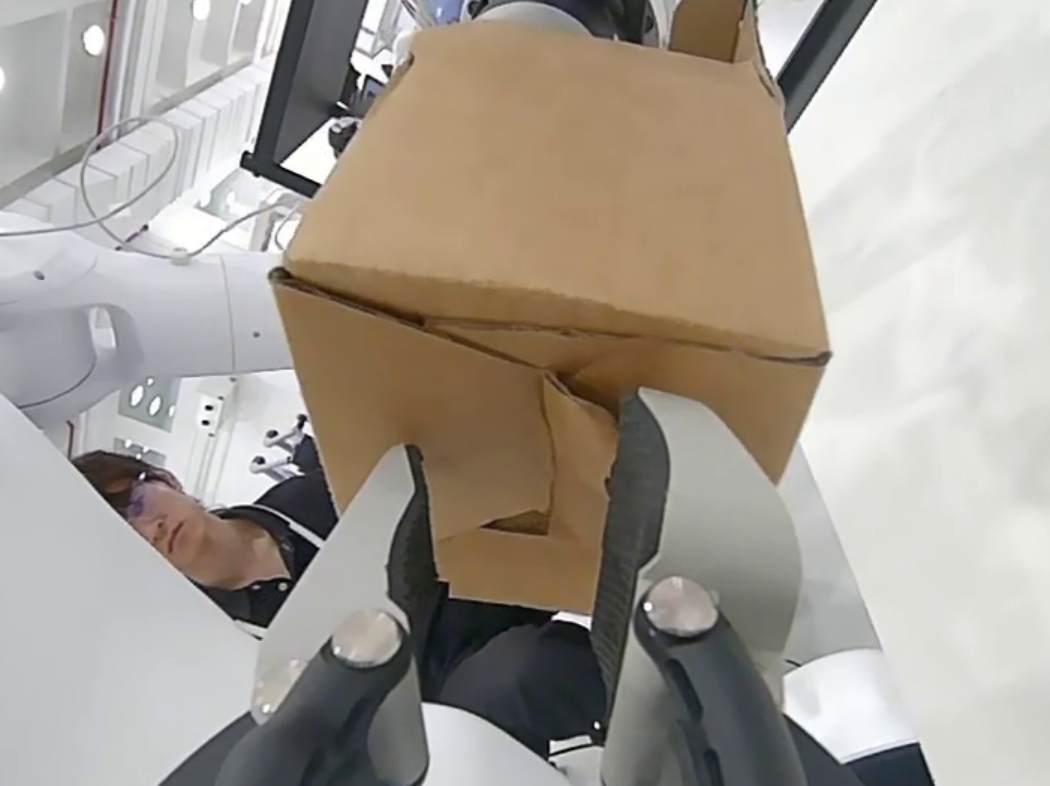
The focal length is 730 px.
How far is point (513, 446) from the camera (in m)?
0.127
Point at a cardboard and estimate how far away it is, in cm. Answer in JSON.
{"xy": [548, 228], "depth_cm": 12.1}
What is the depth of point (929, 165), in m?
0.398
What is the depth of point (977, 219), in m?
0.346
